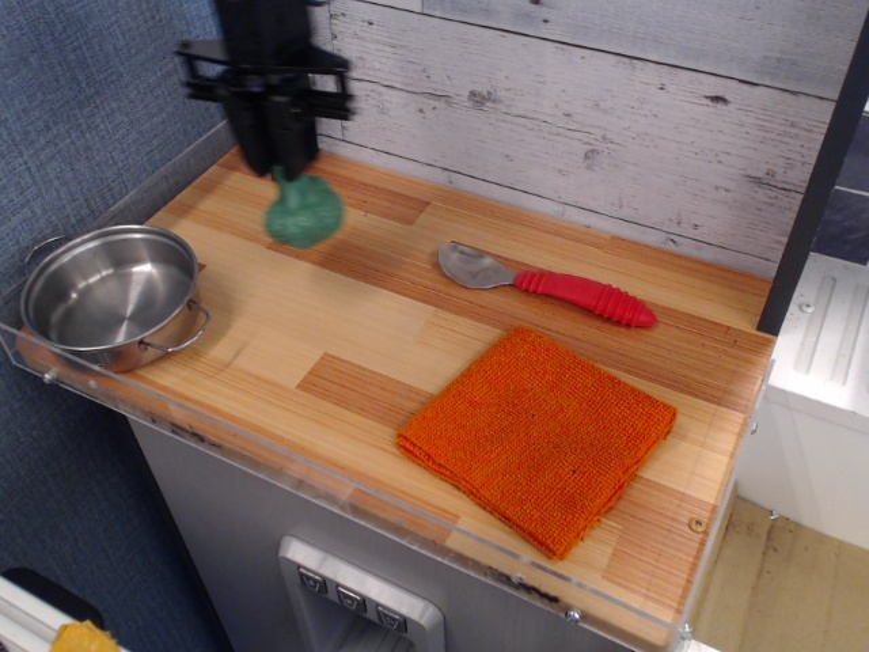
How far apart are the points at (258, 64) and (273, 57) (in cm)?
0.9
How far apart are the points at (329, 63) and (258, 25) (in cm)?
3.8
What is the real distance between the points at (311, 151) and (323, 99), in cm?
4.8
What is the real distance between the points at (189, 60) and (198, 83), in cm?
1.3
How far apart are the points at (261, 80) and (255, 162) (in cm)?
4.4
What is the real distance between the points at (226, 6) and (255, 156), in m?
0.09
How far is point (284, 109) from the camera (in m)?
0.42
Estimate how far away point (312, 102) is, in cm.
42.8
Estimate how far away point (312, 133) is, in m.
0.46
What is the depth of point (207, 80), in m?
0.45
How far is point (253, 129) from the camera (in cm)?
45.2
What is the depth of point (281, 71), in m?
0.42
